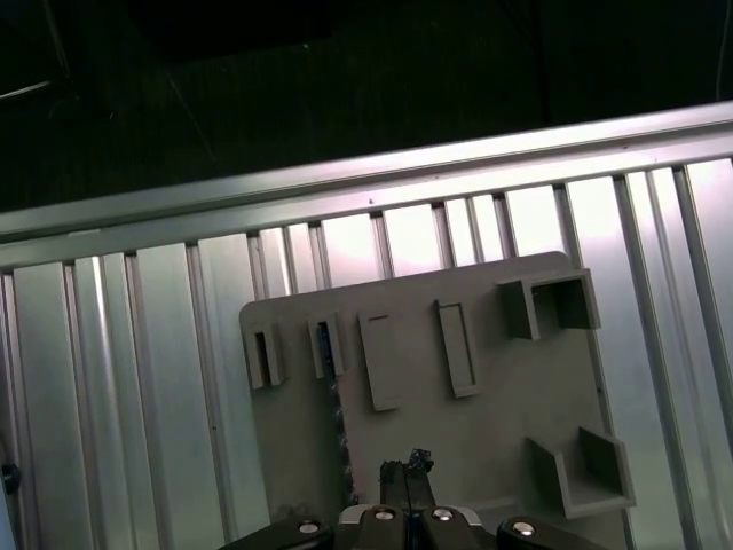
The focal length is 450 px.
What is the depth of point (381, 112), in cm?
107.8
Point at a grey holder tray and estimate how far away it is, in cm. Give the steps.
Pixel: (464, 363)
Opposite edges: (261, 454), (597, 398)
Size in pixels = sqrt((597 - 261)^2 + (454 - 398)^2) = 341 px
Actual size ≈ 20.7 cm
Distance from the camera = focal length * actual size / size in pixels = 450 * 20.7 / 341 = 27.3 cm
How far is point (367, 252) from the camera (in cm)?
28.5
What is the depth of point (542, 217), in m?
0.288
